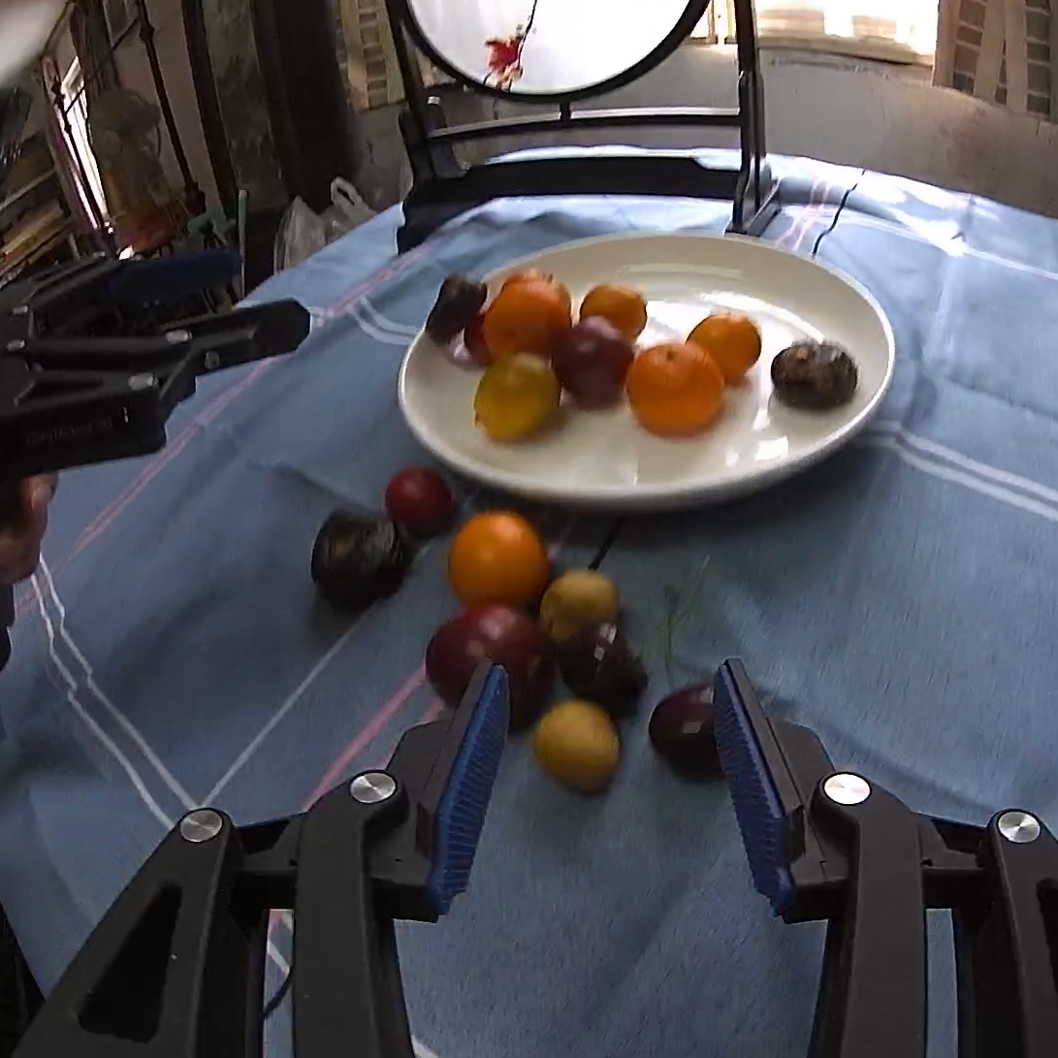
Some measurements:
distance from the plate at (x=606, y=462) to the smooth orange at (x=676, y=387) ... 5 centimetres.
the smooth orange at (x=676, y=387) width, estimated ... 4 centimetres.
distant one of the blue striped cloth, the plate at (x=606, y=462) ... The plate.
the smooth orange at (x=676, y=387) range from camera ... 25 centimetres.
